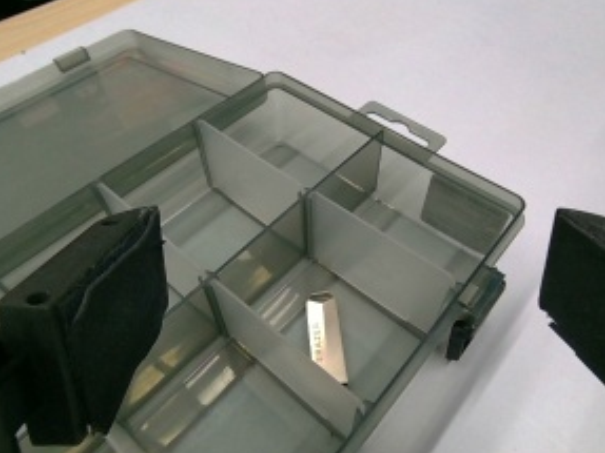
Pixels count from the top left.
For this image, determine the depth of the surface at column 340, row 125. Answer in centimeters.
20.3
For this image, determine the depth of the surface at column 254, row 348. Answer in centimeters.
16.2
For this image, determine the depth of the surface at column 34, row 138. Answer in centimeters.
25.1
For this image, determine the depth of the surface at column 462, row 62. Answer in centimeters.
29.3
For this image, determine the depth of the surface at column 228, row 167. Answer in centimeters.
20.0
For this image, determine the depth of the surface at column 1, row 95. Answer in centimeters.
26.6
